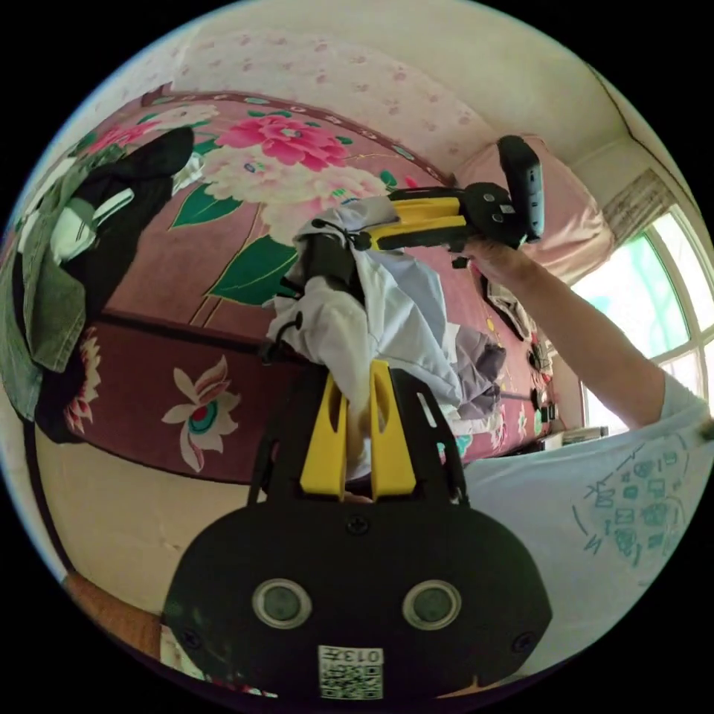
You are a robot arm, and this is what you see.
Q: If you measured straight from the surface at 477,400 to the surface at 460,310 with a ruler, what would you get? Give it in centimeters.
A: 34.2
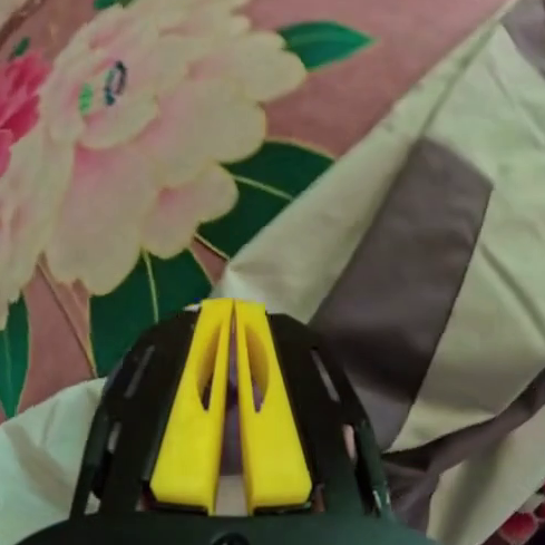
Q: If you measured straight from the surface at 471,242 to the surface at 303,148 with a ruler, what would you get? Give it in centimeters.
A: 17.4
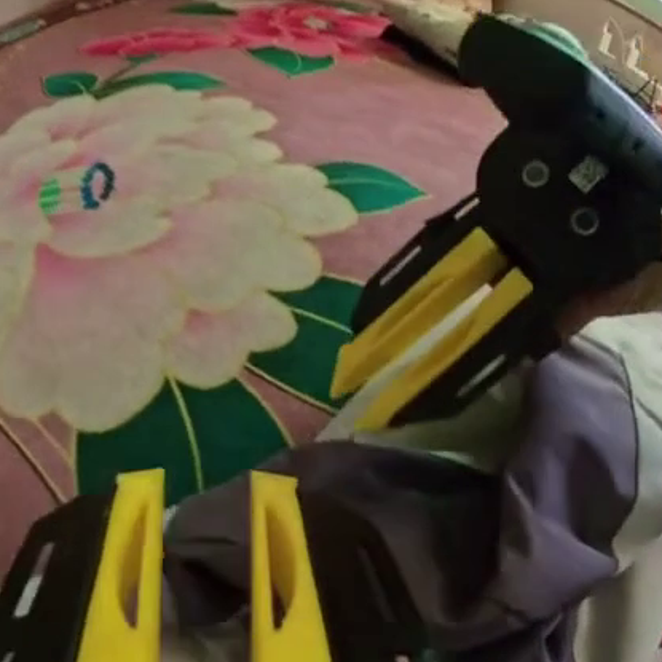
Q: If you measured straight from the surface at 37,289 to the surface at 110,157 with a ruler, what would you get? Give it in centimeters.
A: 24.7
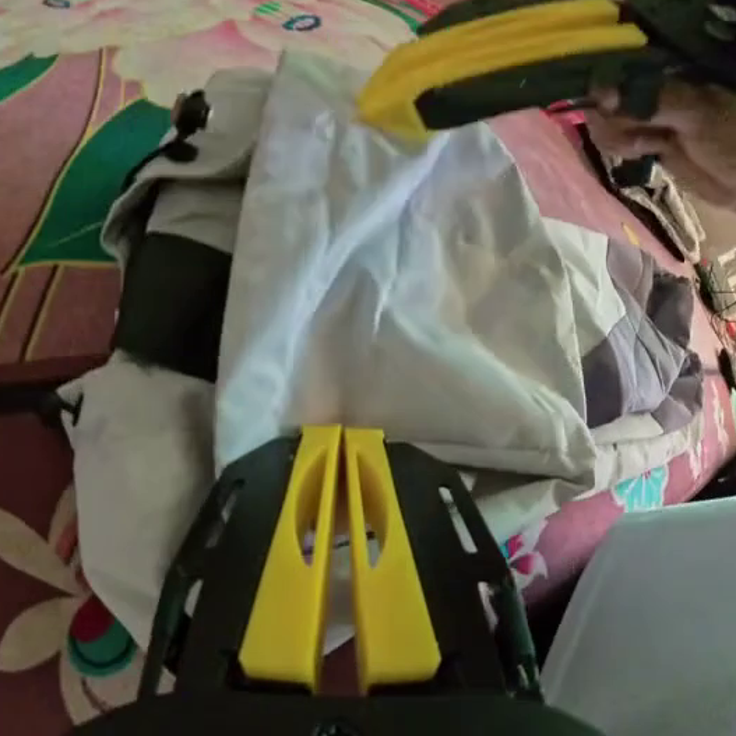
Q: If you measured straight from the surface at 3,486 to the surface at 538,180 with a ruler, what would you get? Give it in centimeters.
A: 69.1
